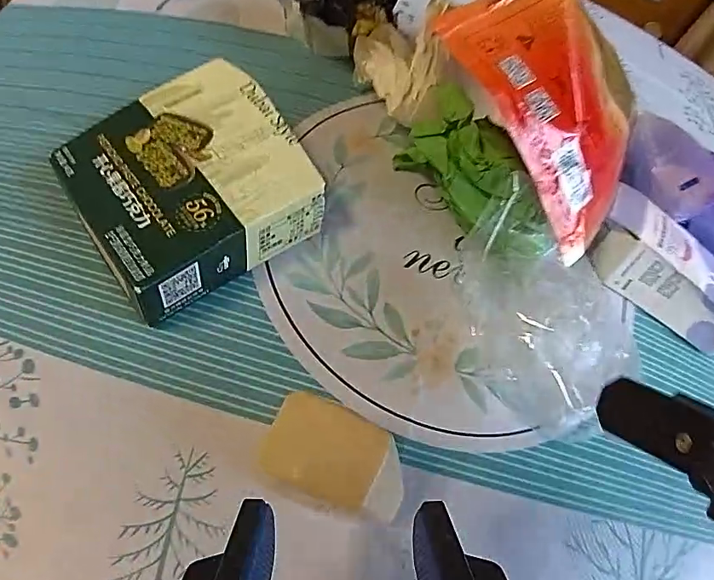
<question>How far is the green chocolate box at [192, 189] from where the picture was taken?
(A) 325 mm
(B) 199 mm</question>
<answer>B</answer>
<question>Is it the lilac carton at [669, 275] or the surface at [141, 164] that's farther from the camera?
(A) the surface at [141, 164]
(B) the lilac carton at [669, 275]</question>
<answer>B</answer>
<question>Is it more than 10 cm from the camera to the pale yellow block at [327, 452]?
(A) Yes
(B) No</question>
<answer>A</answer>
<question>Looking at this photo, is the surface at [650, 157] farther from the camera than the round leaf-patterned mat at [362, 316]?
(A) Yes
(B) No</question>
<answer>A</answer>
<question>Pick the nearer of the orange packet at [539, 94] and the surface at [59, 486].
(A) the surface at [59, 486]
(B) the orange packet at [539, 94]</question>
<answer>A</answer>
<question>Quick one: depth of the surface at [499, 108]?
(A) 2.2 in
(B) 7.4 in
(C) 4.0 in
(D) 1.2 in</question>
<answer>B</answer>
